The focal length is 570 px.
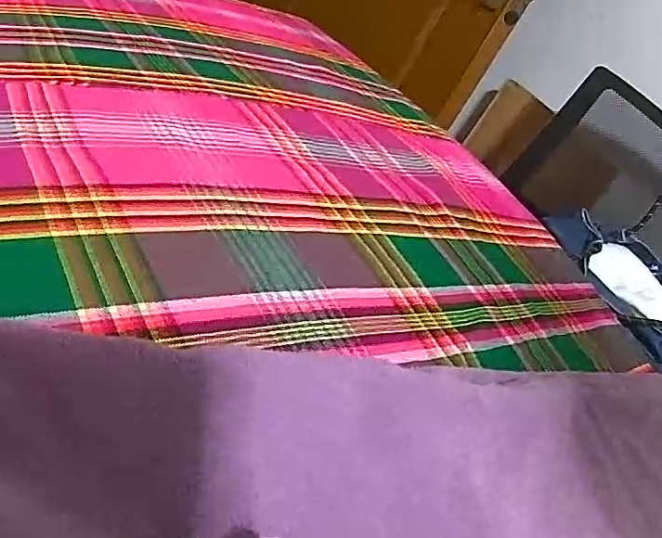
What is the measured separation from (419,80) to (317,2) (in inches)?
18.05

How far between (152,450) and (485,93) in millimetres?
1227

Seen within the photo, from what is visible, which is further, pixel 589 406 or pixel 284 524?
pixel 589 406

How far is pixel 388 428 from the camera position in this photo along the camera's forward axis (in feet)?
0.55

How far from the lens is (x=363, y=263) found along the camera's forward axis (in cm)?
26.3

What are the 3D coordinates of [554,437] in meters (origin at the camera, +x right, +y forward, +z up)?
(0.092, 0.211, -0.062)

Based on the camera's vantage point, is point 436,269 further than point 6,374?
Yes

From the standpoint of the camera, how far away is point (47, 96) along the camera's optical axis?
258 millimetres

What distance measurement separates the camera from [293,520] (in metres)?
0.13

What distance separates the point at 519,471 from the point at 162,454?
12.8 centimetres

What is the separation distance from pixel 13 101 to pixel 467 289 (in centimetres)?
24.9

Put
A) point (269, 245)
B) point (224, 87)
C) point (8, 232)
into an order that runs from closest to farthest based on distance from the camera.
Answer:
point (8, 232) < point (269, 245) < point (224, 87)

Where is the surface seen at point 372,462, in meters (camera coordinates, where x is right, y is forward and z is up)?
(0.013, 0.155, -0.054)

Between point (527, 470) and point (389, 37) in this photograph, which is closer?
point (527, 470)

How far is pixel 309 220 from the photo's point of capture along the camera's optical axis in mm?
272

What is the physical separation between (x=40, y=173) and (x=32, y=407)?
133 mm

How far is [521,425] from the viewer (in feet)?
0.67

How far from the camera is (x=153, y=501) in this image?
11.2 cm

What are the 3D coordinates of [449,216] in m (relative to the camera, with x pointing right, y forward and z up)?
(0.076, 0.360, 0.035)

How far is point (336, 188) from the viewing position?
31.2cm

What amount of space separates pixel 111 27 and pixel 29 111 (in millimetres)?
177

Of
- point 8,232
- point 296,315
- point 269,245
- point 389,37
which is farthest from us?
point 389,37

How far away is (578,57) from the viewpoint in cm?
104.0
